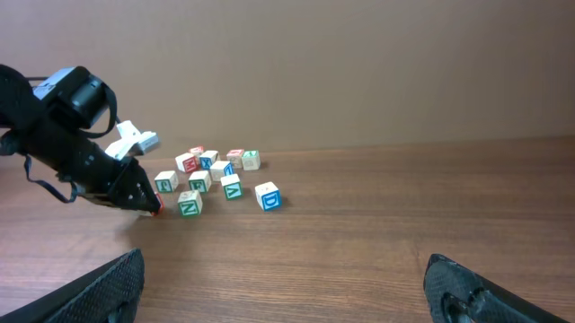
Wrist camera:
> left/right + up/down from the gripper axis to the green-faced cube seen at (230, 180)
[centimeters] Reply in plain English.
Shift 9.5 cm to the left and 16.7 cm down.
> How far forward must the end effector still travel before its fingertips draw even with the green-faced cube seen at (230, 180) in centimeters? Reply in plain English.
Something like 36.7 cm.
